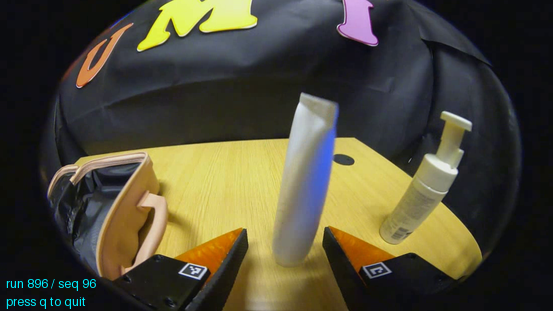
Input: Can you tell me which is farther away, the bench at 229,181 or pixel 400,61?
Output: pixel 400,61
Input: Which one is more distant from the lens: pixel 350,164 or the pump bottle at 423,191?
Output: pixel 350,164
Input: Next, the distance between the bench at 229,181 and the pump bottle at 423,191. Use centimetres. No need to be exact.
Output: 27 centimeters
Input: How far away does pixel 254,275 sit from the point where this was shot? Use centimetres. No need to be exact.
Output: 12 centimeters
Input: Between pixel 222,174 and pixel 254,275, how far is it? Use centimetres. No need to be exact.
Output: 20 centimeters
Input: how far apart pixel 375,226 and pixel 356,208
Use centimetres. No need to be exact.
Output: 5 centimeters
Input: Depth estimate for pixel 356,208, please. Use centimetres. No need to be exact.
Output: 21 centimeters
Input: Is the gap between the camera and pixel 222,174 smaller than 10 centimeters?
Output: no
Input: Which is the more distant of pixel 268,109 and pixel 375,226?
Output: pixel 268,109
